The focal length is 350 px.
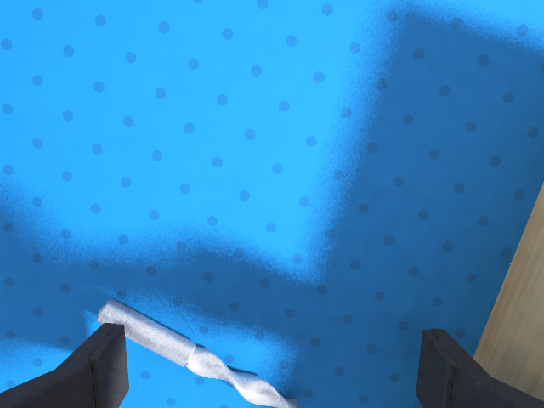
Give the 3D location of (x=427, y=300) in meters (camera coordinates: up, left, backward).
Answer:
(-0.033, -0.053, -0.119)

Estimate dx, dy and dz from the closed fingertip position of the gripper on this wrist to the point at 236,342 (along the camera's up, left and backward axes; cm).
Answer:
(0.0, 1.2, -1.3)

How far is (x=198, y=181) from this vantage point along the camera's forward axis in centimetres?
11.4

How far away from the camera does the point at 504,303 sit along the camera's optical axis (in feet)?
0.374

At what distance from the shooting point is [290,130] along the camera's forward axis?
11.1cm

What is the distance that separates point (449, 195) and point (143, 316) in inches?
4.26

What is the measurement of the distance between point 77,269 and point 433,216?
0.395 ft

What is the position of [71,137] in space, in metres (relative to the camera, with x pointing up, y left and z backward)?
(0.021, 0.064, -0.113)

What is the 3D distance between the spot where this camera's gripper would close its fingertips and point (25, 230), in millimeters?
92

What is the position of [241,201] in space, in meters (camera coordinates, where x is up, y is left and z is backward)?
(0.001, 0.010, -0.115)

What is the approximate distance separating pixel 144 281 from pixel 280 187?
0.185ft

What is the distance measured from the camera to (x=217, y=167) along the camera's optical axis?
0.113m

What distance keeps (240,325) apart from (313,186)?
0.177 feet

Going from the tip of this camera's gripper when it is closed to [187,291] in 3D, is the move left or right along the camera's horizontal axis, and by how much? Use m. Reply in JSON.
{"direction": "left", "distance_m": 0.029}

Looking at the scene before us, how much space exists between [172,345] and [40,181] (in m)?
0.069

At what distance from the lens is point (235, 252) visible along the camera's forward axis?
0.386 feet

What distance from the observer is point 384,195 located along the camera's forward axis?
114 millimetres

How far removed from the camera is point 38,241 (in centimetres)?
11.9

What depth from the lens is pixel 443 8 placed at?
0.105 m

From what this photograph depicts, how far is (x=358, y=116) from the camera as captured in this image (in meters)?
0.110
